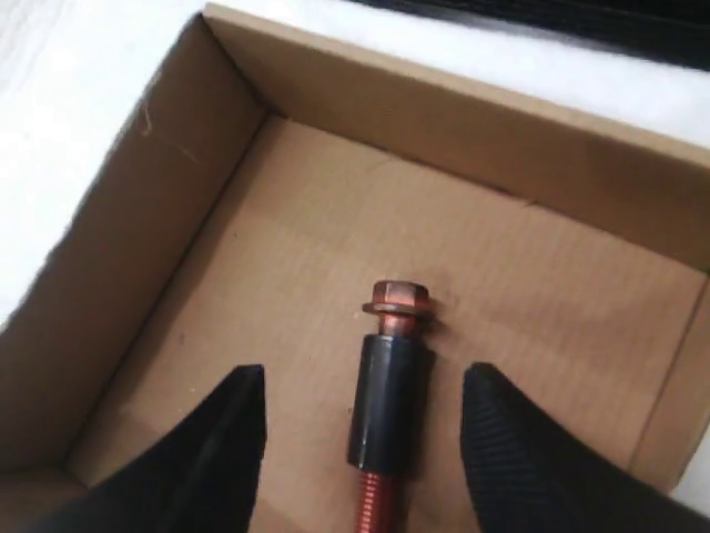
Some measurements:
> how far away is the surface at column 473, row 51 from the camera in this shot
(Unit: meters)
0.196
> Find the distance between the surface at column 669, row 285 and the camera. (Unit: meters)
0.155
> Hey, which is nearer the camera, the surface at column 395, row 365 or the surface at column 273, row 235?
surface at column 395, row 365
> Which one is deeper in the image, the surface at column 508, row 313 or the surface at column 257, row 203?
surface at column 257, row 203
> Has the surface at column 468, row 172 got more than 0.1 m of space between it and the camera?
Yep.
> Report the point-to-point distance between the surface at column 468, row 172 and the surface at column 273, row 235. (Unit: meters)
0.072
